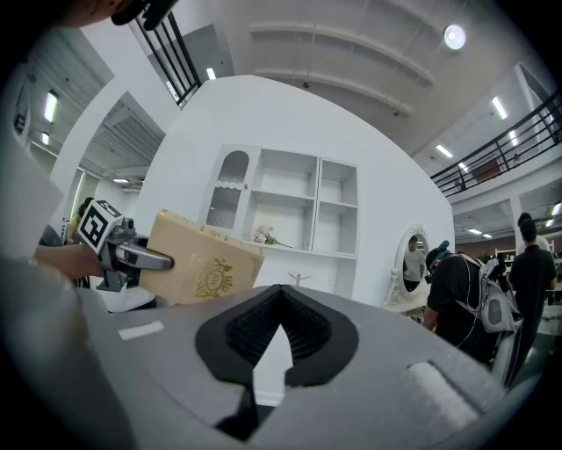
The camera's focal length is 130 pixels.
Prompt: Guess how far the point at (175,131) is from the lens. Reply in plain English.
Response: Approximately 1104 mm.

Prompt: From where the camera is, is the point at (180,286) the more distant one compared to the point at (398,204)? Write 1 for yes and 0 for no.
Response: 0

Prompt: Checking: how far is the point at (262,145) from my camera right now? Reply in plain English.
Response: About 1061 mm.

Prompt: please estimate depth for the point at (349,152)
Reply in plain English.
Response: The camera is 1098 mm from the point at (349,152).

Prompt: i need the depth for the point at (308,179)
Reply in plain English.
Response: Estimated at 1047 mm.

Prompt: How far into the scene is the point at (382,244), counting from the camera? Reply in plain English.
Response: About 976 mm from the camera.

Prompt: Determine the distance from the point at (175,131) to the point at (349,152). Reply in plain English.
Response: Around 1915 mm.

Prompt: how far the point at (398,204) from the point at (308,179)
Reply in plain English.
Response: About 935 mm.

